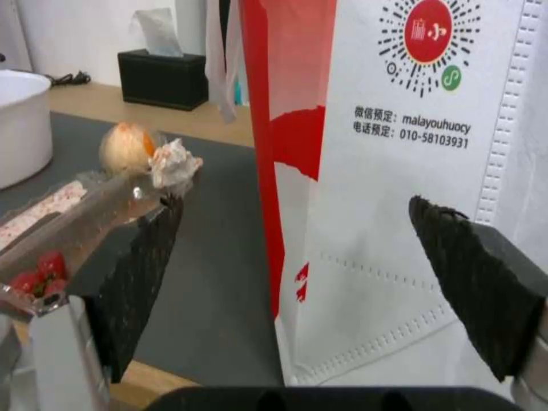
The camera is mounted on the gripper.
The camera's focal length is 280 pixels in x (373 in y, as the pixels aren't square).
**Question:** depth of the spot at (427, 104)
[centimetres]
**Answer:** Maybe 14.1 cm.

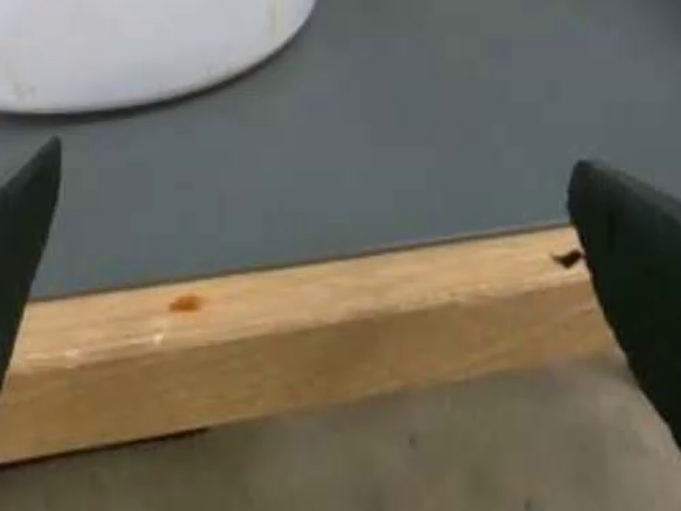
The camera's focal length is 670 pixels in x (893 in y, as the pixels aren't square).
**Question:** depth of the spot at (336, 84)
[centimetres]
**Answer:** Maybe 23.6 cm.

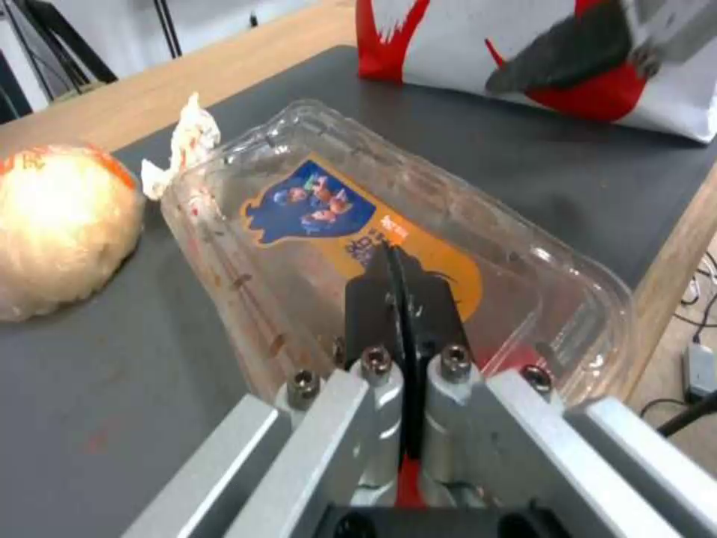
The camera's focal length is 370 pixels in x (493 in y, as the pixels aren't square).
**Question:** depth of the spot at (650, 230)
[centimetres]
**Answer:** Maybe 17.5 cm.

